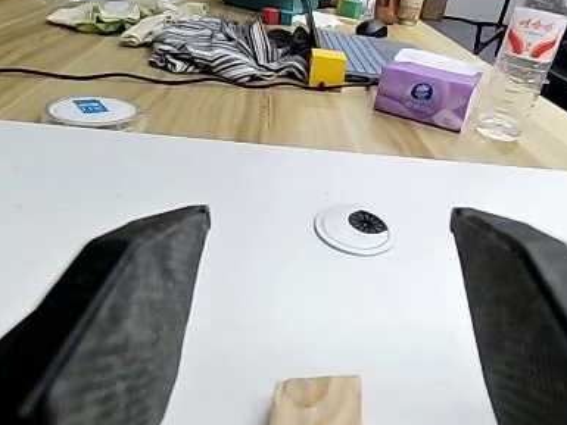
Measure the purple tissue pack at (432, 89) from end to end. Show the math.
Physical size ≈ 11.4 cm
Opposite edges: (382, 76), (470, 100)
Size in the image = √((470 - 382)² + (100 - 76)²) = 91 px
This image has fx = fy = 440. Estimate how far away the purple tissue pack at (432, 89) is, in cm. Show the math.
Distance from the camera = focal length × physical size / size in the image = 440 × 11.4 / 91 = 55.1 cm
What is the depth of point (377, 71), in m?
0.73
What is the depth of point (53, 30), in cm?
64.1
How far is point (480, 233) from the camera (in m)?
0.08
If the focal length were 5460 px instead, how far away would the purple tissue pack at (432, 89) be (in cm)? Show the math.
Distance from the camera = focal length × physical size / size in the image = 5460 × 11.4 / 91 = 684.0 cm
